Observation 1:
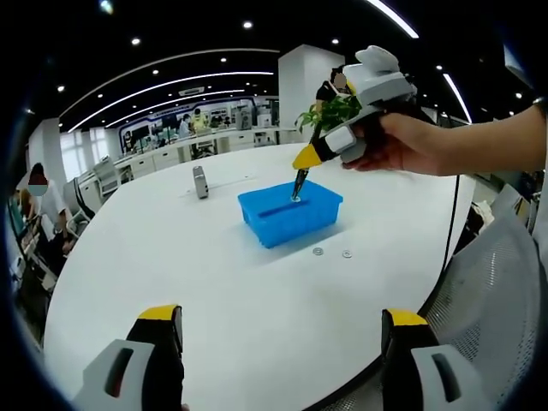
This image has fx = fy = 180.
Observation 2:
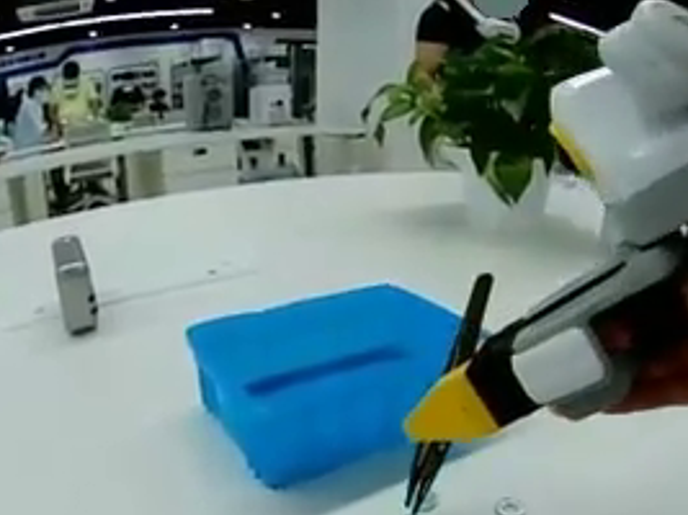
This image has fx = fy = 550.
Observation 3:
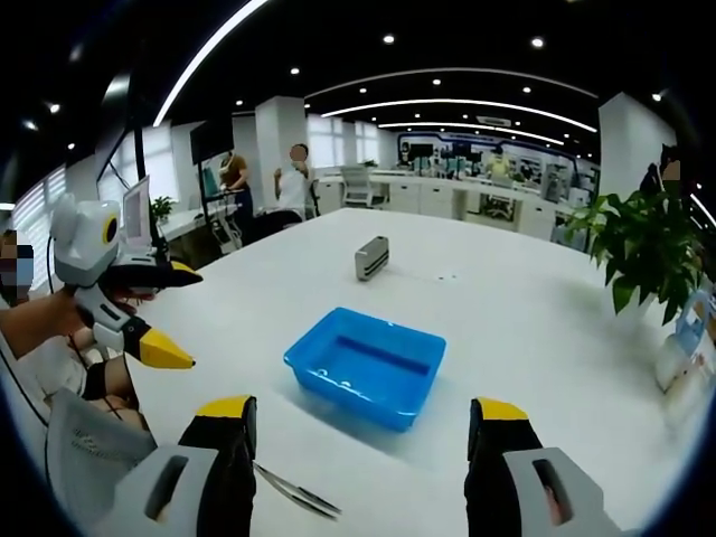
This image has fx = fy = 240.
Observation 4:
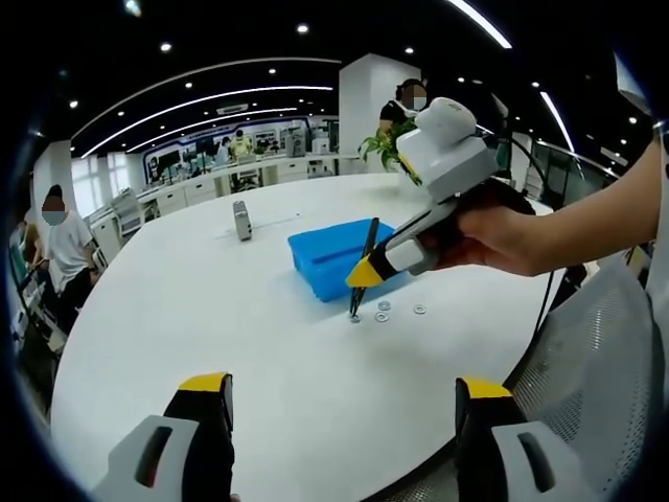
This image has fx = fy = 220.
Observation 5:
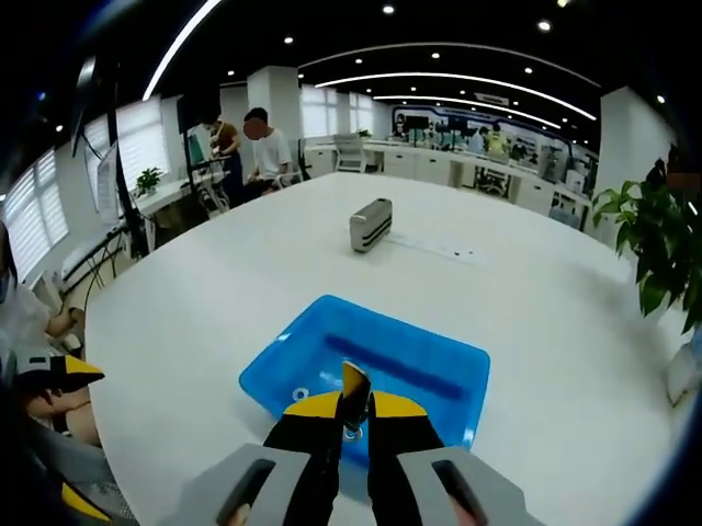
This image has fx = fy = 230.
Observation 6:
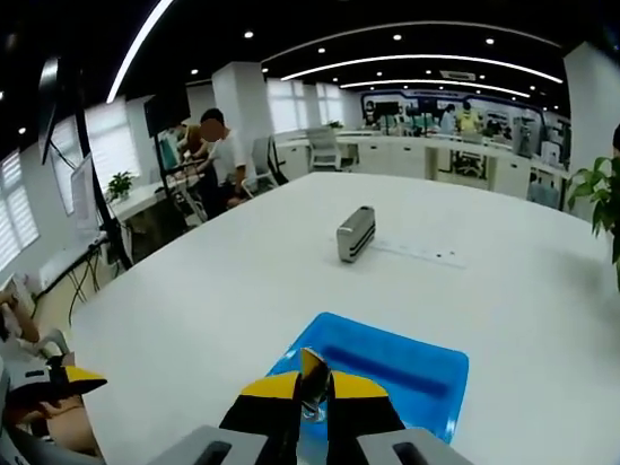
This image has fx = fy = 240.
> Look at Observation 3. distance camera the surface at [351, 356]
32.7 cm
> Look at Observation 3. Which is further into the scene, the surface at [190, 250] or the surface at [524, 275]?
the surface at [190, 250]
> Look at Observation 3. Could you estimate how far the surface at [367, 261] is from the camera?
49.6 cm
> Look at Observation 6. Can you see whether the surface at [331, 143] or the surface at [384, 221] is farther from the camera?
the surface at [331, 143]
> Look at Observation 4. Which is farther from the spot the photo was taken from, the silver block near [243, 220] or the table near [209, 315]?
the silver block
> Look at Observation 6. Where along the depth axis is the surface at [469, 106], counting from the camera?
334.9 cm
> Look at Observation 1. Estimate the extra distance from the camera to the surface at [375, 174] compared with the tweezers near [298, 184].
35.8 cm
